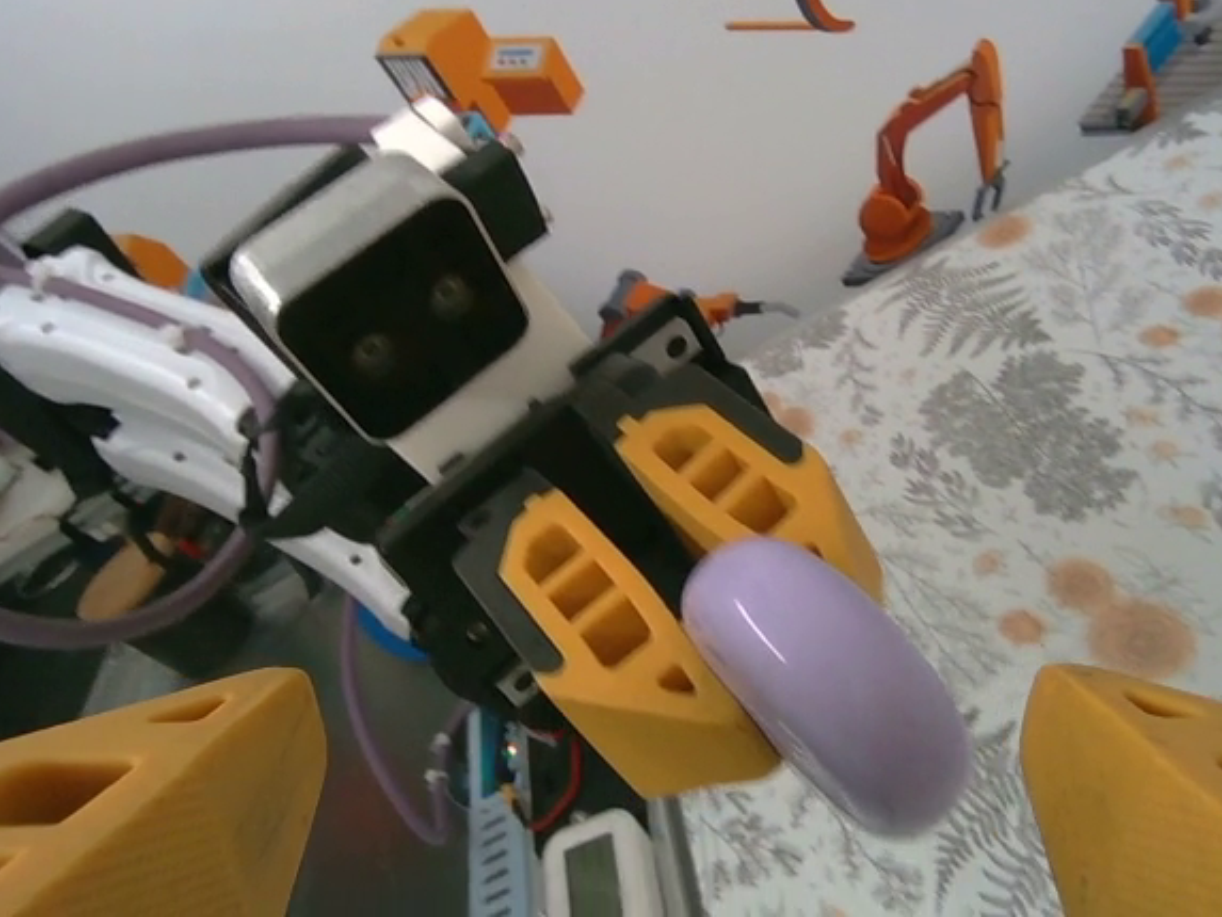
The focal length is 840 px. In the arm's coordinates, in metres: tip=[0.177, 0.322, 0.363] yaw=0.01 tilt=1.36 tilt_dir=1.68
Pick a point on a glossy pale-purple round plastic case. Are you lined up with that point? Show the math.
Glossy pale-purple round plastic case: at (815, 660)
Spot straight below the gripper: below the picture
Error right in the picture ≈ 0.011 m
Error up in the picture ≈ 0.015 m
Picture right, in the arm's axes = (cos(yaw), sin(yaw)) = (cos(0.01), sin(0.01)) = (1.000, 0.010)
Picture up, in the arm's axes = (-sin(yaw), cos(yaw)) = (-0.010, 1.000)
Move = error right * picture right + error up * picture up = 0.011 * (1.000, 0.010) + 0.015 * (-0.010, 1.000) = (0.011, 0.015) m
Goal = tip + move = (0.177, 0.322) + (0.011, 0.015) = (0.188, 0.337) m
Length of the move = sqrt(0.011^2 + 0.015^2) = 0.019 m
Lined up (within 0.02 m)? 0.019 < 0.02, so yes
